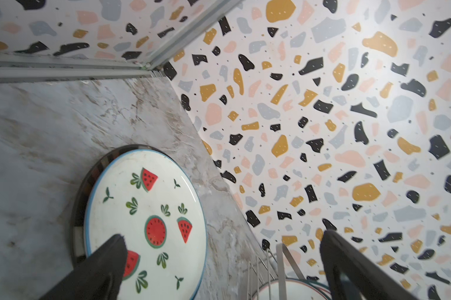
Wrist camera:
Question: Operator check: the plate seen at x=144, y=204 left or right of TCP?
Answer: left

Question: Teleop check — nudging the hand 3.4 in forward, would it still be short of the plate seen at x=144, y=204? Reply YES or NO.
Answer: YES

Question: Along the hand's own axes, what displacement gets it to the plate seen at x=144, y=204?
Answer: left by 4.3 in, down by 5.0 in, forward by 6.0 in

